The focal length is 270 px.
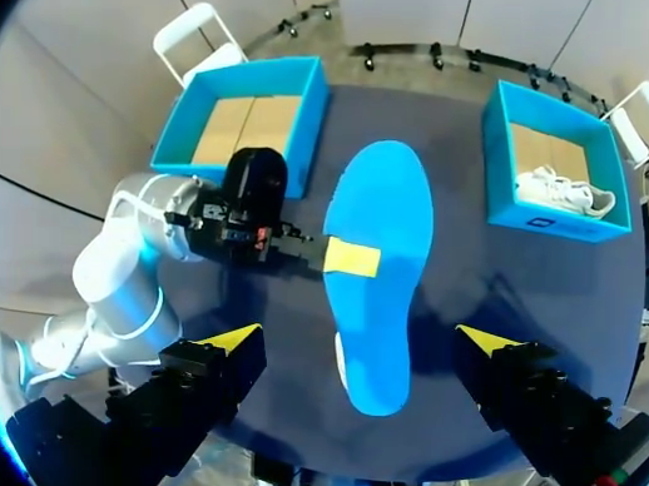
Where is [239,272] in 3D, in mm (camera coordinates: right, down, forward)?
(-193, 67, 576)

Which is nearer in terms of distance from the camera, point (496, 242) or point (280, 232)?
point (280, 232)

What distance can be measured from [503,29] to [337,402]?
2156mm

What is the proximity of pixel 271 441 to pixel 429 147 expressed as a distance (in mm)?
795

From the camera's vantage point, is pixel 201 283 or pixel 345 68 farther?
pixel 345 68

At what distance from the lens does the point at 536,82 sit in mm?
1207

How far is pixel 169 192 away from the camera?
23.8 centimetres

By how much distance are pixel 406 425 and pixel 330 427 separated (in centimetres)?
16.5

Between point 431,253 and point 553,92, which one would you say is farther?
point 553,92

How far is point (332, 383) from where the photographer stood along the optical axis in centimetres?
49.5

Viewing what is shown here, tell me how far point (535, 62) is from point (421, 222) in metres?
2.24

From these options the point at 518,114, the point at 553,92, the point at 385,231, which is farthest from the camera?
the point at 553,92

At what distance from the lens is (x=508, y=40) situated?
42.57 inches

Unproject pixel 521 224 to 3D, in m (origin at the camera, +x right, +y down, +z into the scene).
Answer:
(0.411, -0.036, 0.440)

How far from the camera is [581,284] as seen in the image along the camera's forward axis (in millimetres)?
408

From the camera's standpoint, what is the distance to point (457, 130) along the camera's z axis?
1.768 feet

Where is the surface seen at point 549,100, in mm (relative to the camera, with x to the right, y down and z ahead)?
(507, -332, 374)

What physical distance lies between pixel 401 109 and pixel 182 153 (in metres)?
0.59

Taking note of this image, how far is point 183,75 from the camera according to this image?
142.5cm

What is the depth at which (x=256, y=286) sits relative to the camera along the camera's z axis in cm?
56.3

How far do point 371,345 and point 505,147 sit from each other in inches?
17.49

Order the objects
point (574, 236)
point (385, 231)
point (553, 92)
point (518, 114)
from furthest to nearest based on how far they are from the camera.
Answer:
point (553, 92) → point (518, 114) → point (574, 236) → point (385, 231)

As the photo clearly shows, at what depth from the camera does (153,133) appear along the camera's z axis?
4.764 ft
